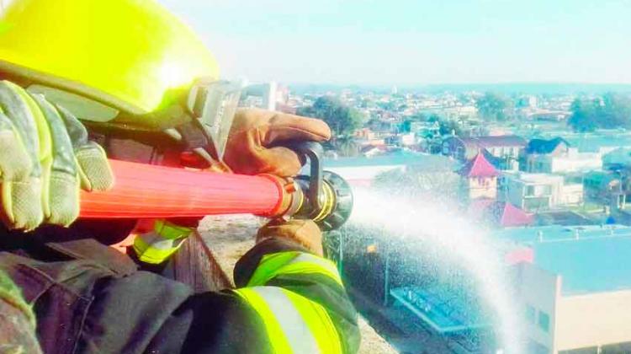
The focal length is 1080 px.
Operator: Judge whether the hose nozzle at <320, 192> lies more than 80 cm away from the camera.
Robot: Yes
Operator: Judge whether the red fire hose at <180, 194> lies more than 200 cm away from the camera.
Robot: No
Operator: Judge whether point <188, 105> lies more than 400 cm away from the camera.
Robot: No
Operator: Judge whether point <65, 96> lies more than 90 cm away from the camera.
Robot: Yes
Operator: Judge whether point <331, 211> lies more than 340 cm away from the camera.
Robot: No
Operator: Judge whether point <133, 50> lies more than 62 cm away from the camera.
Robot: Yes
